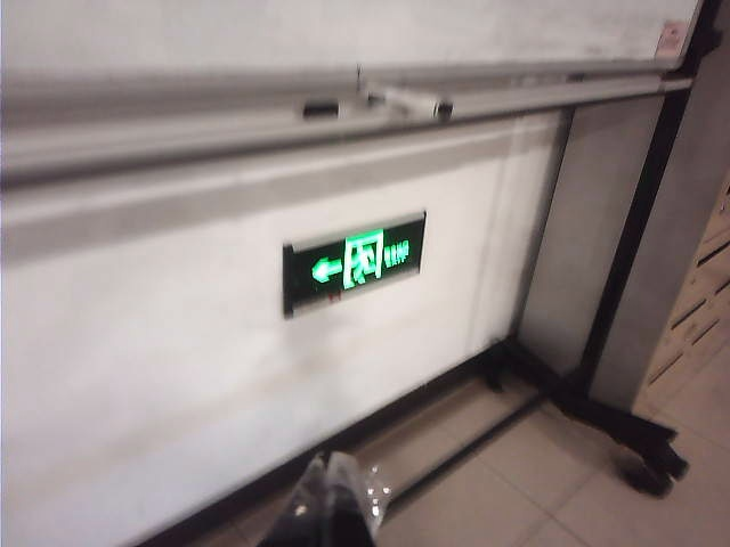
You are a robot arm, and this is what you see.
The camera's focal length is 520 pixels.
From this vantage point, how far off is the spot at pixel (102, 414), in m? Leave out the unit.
0.840
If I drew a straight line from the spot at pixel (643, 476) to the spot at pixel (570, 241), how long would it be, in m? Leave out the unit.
0.664
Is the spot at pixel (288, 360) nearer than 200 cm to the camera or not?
Yes
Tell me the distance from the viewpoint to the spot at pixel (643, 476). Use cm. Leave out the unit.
139.7
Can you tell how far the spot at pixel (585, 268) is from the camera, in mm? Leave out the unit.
1362
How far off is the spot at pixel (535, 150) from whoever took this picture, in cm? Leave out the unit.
131.5
